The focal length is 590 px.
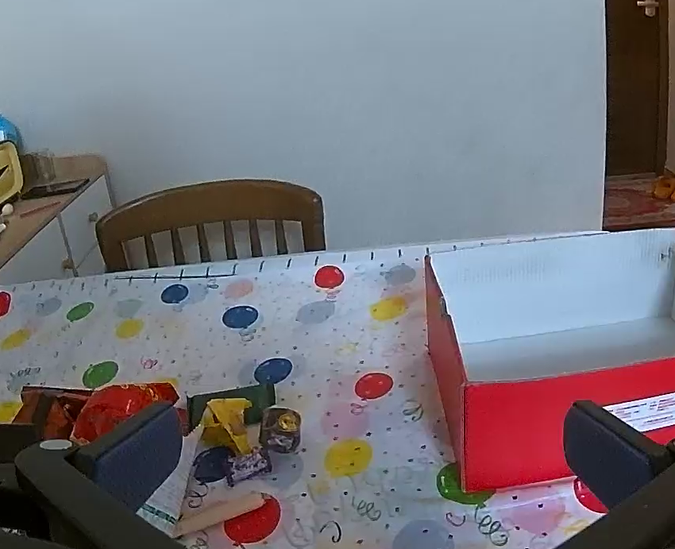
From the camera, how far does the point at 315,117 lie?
4.450 feet

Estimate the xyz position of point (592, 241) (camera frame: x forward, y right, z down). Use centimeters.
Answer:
(54.0, 24.6, -3.1)

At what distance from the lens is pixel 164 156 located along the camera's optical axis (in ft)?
4.575

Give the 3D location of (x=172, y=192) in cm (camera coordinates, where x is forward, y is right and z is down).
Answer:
(107.5, -30.8, -15.1)

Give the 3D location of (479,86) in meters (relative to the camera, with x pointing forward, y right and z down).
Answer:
(1.323, 0.330, -0.441)

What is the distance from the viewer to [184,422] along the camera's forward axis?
0.523m

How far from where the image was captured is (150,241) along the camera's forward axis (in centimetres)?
111.0

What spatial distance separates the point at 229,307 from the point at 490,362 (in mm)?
324

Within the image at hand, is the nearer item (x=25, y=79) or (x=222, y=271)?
(x=222, y=271)

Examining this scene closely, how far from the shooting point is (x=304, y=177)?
1.421 m

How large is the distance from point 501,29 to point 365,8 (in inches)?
12.55

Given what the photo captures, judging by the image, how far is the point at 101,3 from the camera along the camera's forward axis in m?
1.226

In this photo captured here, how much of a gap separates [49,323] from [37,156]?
2.626 feet

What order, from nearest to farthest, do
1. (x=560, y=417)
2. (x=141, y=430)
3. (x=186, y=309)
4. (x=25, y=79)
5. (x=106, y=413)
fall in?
(x=141, y=430) < (x=560, y=417) < (x=106, y=413) < (x=186, y=309) < (x=25, y=79)

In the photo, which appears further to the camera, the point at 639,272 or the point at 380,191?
the point at 380,191

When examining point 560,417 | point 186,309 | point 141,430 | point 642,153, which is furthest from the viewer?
point 642,153

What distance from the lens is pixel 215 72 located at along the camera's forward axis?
1.308 metres

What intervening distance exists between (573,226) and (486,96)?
42.6 centimetres

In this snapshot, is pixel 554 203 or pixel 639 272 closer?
pixel 639 272

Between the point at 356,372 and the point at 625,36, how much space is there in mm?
2836

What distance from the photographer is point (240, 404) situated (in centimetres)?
49.2

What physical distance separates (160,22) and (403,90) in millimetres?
592

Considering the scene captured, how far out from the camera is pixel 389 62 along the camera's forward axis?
1.300 meters
